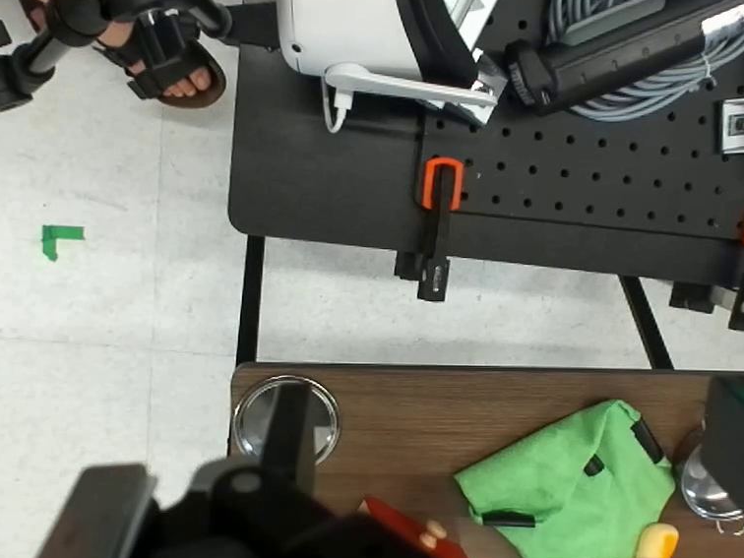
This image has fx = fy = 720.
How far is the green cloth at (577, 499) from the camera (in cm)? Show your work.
Physical size ≈ 17.6 cm
Edge pixels: (505, 538), (663, 454)
Size in pixels = √((663 − 505)² + (538 − 454)²) = 179 px
Distance from the camera = focal length × physical size / size in pixels = 720 × 17.6 / 179 = 70.8 cm
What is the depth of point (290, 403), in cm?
14.3
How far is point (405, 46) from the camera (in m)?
0.468
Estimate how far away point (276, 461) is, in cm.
12.3
